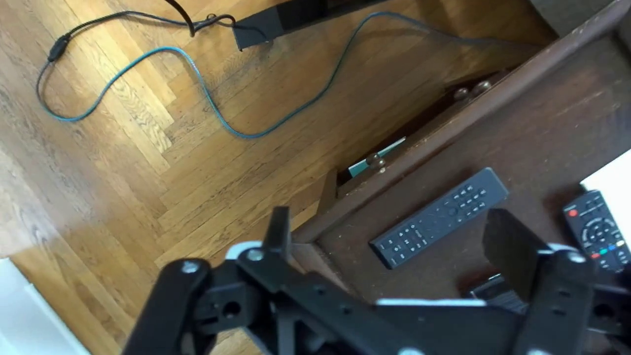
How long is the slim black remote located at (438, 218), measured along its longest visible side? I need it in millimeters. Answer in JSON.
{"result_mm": 176}
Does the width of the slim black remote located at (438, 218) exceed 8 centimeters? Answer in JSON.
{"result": false}
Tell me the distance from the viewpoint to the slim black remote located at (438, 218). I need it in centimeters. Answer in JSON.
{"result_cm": 45.4}
